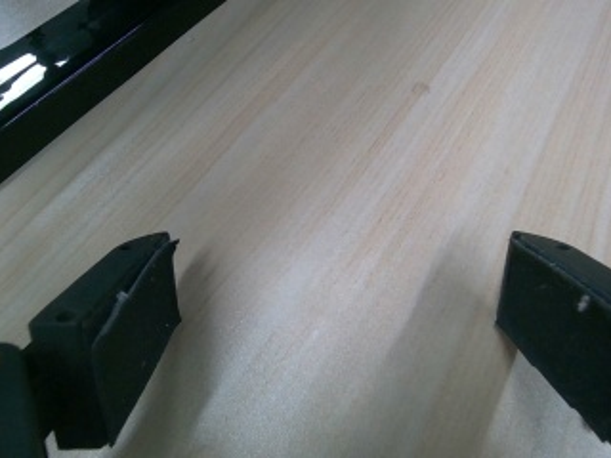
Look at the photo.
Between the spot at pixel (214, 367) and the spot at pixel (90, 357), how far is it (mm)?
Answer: Roughly 41 millimeters in a straight line.
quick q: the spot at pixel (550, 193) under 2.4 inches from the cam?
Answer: no
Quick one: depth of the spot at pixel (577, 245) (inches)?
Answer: Looks like 4.5 inches.
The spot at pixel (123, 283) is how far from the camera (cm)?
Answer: That's 7.0 centimeters.
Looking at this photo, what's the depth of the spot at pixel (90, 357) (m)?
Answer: Looks like 0.060 meters.
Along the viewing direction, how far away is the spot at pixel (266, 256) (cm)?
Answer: Maybe 11.1 centimeters.
